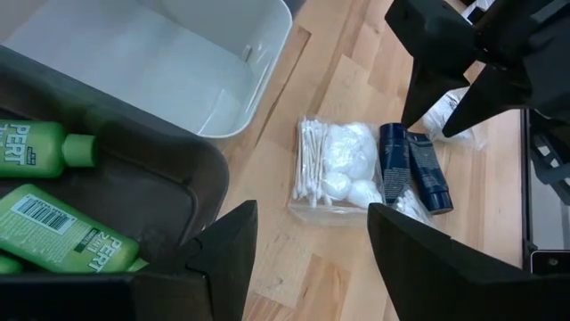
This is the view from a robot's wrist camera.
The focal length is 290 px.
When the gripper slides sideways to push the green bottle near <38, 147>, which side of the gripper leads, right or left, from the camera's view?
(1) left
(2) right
(1)
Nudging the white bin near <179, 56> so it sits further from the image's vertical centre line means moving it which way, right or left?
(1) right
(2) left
(2)
